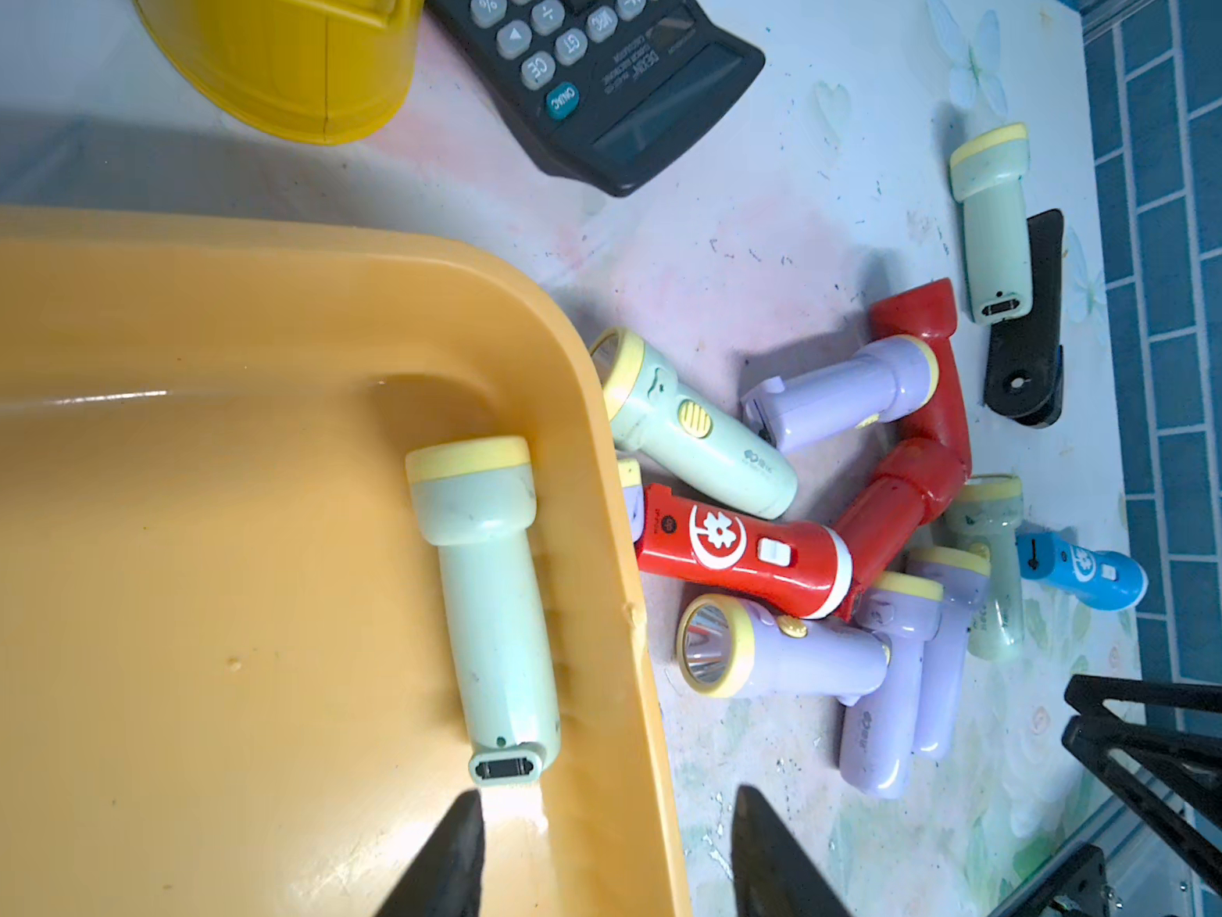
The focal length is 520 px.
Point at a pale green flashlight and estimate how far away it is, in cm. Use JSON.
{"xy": [470, 478], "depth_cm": 18.3}
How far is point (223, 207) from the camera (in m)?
0.18
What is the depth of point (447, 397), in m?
0.22
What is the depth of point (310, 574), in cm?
19.4
